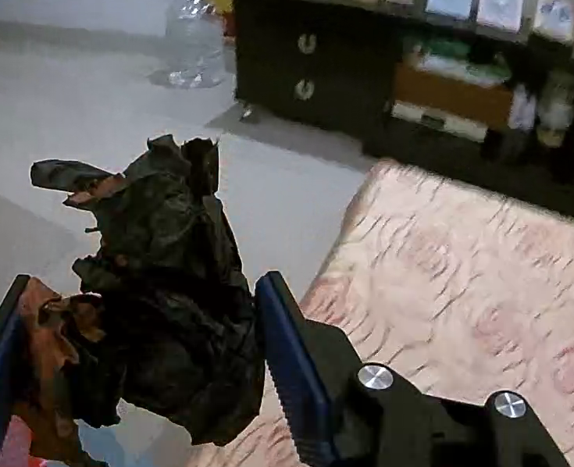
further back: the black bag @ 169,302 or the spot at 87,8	spot at 87,8
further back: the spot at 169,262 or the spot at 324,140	spot at 324,140
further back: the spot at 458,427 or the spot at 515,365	spot at 515,365
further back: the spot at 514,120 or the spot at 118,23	spot at 118,23
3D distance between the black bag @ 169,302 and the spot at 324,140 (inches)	56.5
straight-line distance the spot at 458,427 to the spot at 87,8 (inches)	100.6
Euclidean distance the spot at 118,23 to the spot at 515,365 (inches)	90.1
